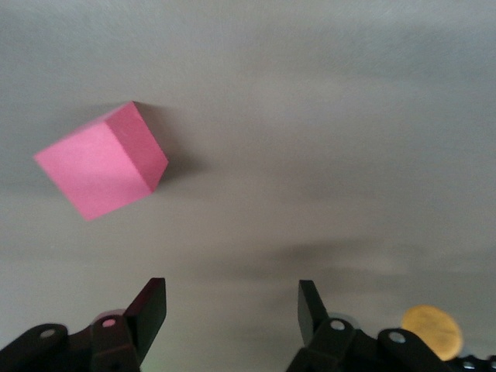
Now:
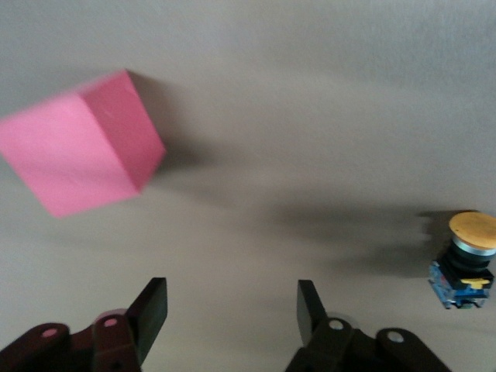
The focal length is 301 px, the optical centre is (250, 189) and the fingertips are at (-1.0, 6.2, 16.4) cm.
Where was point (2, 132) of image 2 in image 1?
[47, 156]
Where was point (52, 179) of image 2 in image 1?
[84, 188]
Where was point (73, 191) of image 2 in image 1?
[100, 195]
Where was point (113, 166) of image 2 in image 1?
[131, 173]
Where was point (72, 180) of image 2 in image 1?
[100, 188]
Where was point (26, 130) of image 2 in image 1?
[65, 152]
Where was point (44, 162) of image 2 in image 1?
[78, 175]
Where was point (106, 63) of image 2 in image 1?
[116, 98]
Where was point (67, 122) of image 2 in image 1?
[95, 143]
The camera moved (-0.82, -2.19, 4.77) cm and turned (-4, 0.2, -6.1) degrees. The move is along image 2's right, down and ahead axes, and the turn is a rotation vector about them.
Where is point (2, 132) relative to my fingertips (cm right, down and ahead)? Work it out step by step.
In image 1: (47, 156)
Lens distortion: small
With the camera's turn undone = (47, 156) rotated by (4, -0.2, 6.1) degrees = (49, 113)
Shift in x = 49 − 2 = 47 px
Pixels from centre = 49 − 250 = -201 px
Depth = (focal length × move right − pixels from centre × move ahead) / shift = (301 × (-0.82) − (-201) × 4.77) / 47 = (-246.82 − (-958.77)) / 47 = 711.95 / 47 = 15.1 cm
Right of the camera ≈ -12.6 cm
Down from the camera ≈ -2.9 cm
From the fingertips = (right, down, depth) − fingertips = (-12.6, -2.9, 15.1) − (-1.0, 6.2, 16.4) = (-11.6, -9.1, -1.3) cm
Would closing now pinch that exact spot? no
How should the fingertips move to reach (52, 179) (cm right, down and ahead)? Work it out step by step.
In image 1: (84, 188)
Lens distortion: small
With the camera's turn undone = (84, 188) rotated by (4, -0.2, 6.1) degrees = (84, 149)
Shift in x = 84 − 52 = 32 px
Pixels from centre = 84 − 250 = -166 px
Depth = (focal length × move right − pixels from centre × move ahead) / shift = (301 × (-0.82) − (-166) × 4.77) / 32 = (-246.82 − (-791.82)) / 32 = 545 / 32 = 17.0 cm
Right of the camera = (x − centre x) × depth / focal length = (52 − 250) × 17.0 / 301 = -11.2 cm
Down from the camera = (y − centre y) × depth / focal length = (179 − 189) × 17.0 / 301 = -0.6 cm
From the fingertips = (right, down, depth) − fingertips = (-11.2, -0.6, 17.0) − (-1.0, 6.2, 16.4) = (-10.2, -6.8, 0.6) cm
Would closing now pinch that exact spot? no
